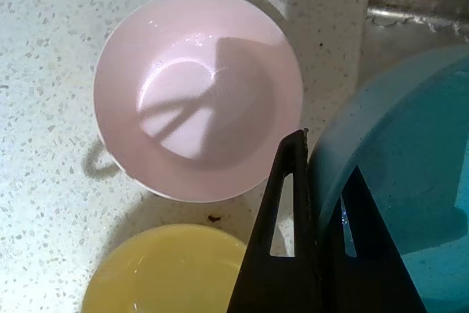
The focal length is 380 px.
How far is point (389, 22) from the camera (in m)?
0.475
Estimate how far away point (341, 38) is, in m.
0.258
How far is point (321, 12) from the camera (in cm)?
25.5
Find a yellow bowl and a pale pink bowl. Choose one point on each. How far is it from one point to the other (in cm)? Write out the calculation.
Yellow bowl: pixel (161, 284), depth ≈ 26.1 cm
Pale pink bowl: pixel (199, 81), depth ≈ 24.0 cm
Difference across the image ≈ 14.1 cm
Depth difference = 26.1 - 24.0 = 2.1 cm
Total distance = √(difference across the image² + depth difference²) = √(14.1² + 2.1²) = 14.3 cm
